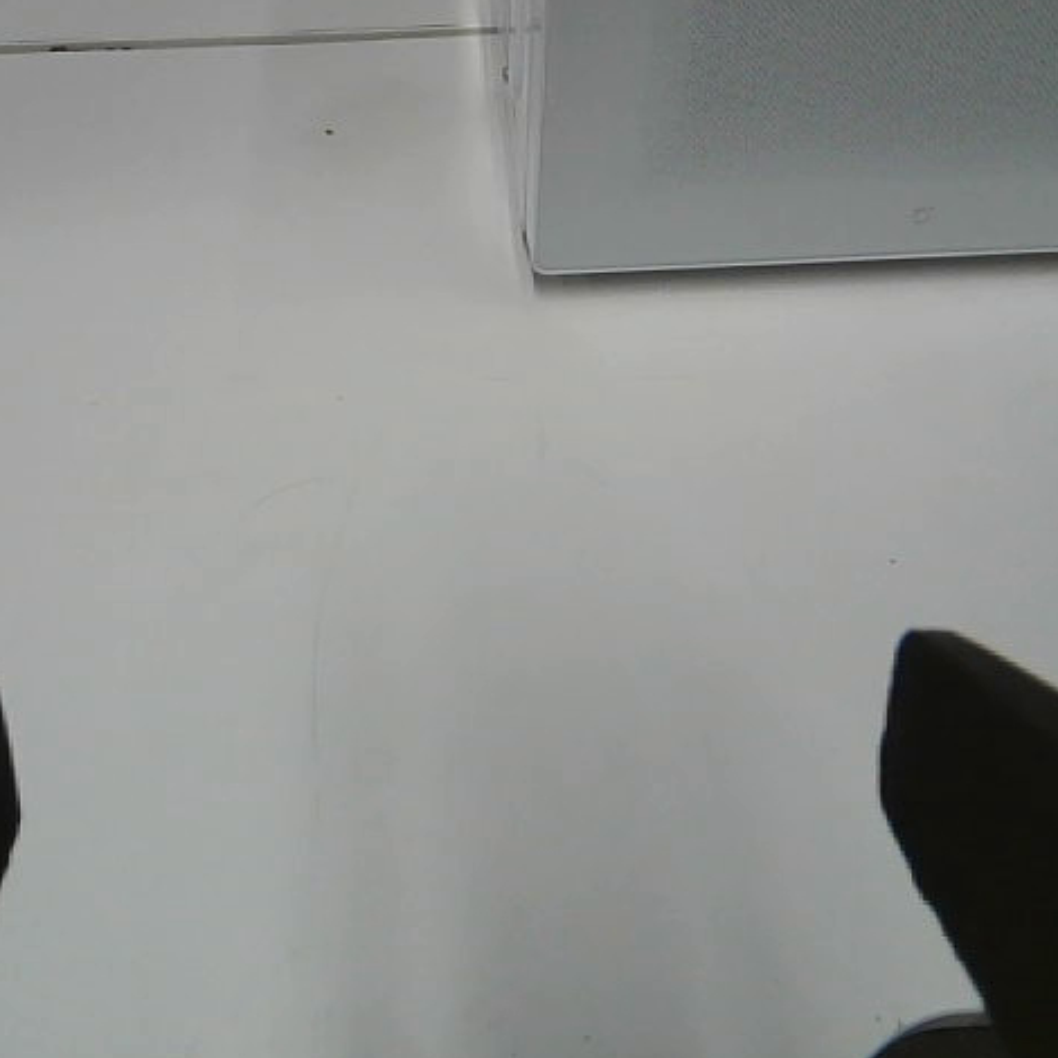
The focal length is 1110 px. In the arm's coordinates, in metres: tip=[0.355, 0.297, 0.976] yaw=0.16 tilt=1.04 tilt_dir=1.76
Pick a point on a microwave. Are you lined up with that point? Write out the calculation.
Microwave: pixel (692, 127)
Where the gripper would land if it went straight down: below the image
Error right in the image ≈ 0.097 m
Error up in the image ≈ 0.358 m
Image right, in the arm's axes = (cos(yaw), sin(yaw)) = (cos(0.16), sin(0.16)) = (0.987, 0.159)
Image up, in the arm's axes = (-sin(yaw), cos(yaw)) = (-0.159, 0.987)
Move = error right × image right + error up × image up = 0.097 × (0.987, 0.159) + 0.358 × (-0.159, 0.987) = (0.039, 0.369) m
Target = tip + move = (0.355, 0.297) + (0.039, 0.369) = (0.394, 0.666) m
Distance to move = √(0.039² + 0.369²) = 0.371 m
Lined up (within 0.02 m)? 0.371 ≥ 0.02, so no
